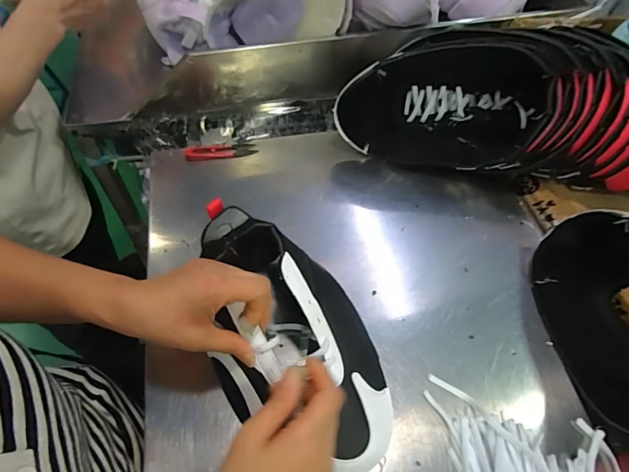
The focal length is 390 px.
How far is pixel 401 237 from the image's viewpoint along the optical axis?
20.01 inches

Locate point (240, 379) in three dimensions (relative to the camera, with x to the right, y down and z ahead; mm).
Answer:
(-69, 134, 349)

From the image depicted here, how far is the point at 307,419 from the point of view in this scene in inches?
9.84

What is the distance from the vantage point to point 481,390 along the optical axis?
0.39 meters

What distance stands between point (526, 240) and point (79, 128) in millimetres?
649

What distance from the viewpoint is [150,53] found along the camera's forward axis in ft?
4.50

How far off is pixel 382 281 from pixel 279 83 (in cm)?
33.9

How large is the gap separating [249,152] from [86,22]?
26.3 centimetres

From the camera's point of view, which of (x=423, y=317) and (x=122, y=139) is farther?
(x=122, y=139)

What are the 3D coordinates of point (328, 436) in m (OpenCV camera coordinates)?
(0.009, 0.135, 0.254)

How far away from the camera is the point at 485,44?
1.588 ft

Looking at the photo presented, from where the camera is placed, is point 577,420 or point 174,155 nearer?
point 577,420

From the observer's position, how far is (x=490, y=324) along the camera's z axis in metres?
0.44

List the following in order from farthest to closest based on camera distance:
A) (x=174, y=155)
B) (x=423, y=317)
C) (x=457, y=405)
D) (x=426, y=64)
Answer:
(x=174, y=155), (x=426, y=64), (x=423, y=317), (x=457, y=405)

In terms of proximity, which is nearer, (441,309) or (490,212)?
(441,309)

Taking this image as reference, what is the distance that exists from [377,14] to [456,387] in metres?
0.47

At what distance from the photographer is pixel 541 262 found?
0.48 m

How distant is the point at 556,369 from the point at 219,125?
0.53 meters

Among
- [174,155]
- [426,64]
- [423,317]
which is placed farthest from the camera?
[174,155]

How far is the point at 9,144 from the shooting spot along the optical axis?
1.704 ft

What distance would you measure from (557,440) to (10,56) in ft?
2.33

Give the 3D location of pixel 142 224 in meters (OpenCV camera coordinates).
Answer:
(-0.348, -0.020, 0.777)

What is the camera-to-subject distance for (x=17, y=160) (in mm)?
523
